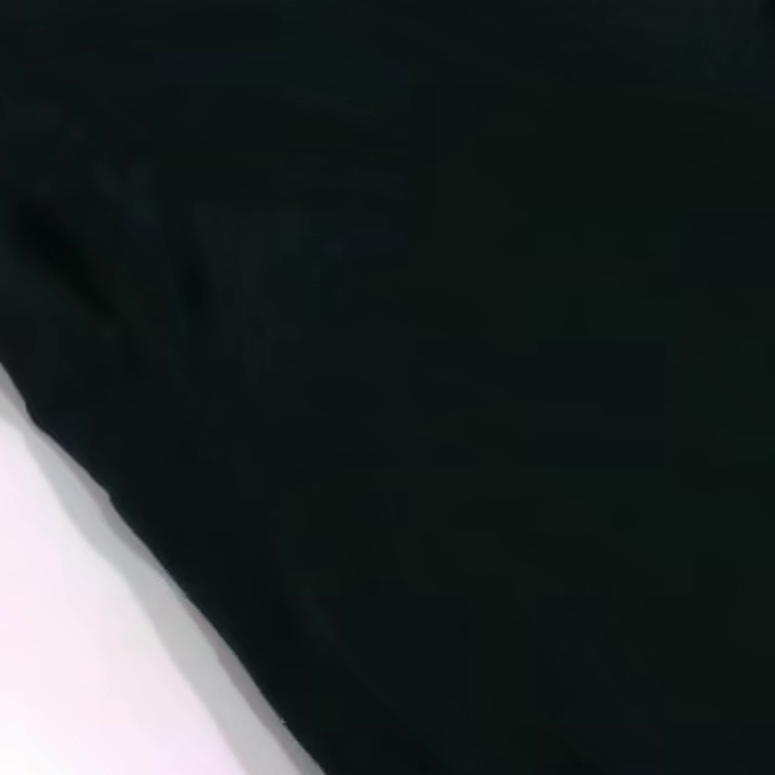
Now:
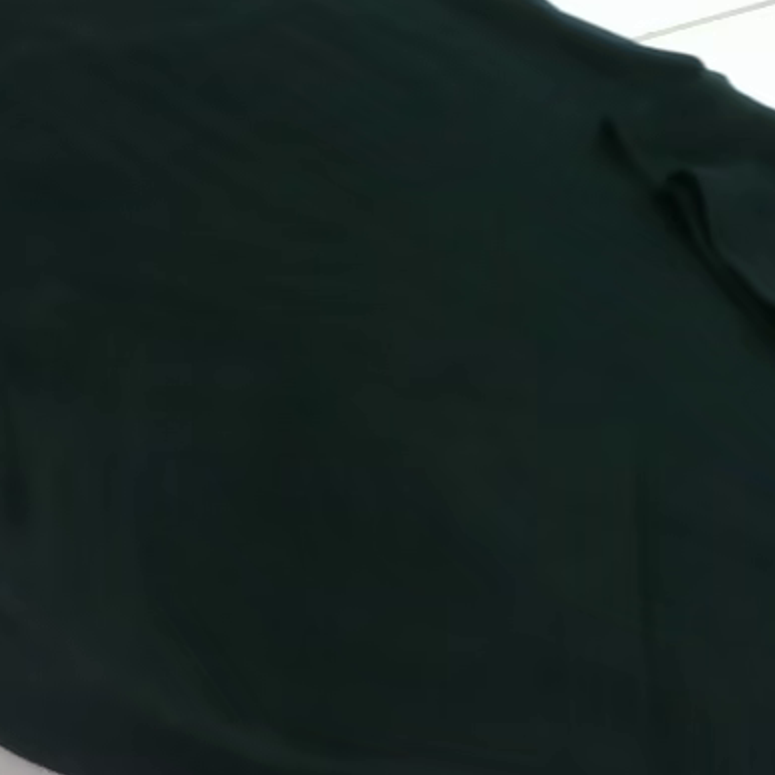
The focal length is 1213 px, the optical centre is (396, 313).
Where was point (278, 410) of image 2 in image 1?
[442, 229]
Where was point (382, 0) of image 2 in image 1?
out of view
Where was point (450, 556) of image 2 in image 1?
[608, 364]
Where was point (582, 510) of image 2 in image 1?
[741, 334]
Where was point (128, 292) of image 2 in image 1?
[299, 120]
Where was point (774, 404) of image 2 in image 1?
out of view
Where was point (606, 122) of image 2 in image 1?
out of view
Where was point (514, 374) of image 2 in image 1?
[674, 211]
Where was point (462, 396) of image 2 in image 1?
[622, 227]
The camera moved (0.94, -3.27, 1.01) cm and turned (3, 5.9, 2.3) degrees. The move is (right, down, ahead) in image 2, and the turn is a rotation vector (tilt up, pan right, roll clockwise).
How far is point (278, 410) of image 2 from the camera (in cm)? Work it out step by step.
Same point in image 1: (442, 229)
Lens distortion: small
With the camera's turn undone = (442, 229) rotated by (-3, -5.9, -2.3) degrees = (315, 293)
Shift in y = 293 - 410 = -117 px
Pixels from centre = 293 - 313 = -20 px
Depth = (focal length * move down - pixels from centre * move ahead) / shift = (1213 * (-3.27) - (-20) * 1.01) / (-117) = (-3966.51 - (-20.2)) / (-117) = -3946.31 / (-117) = 33.7 cm
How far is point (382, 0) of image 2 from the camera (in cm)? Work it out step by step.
Same point in image 1: out of view, so can't triangulate
Depth by eye ~ 58.5 cm
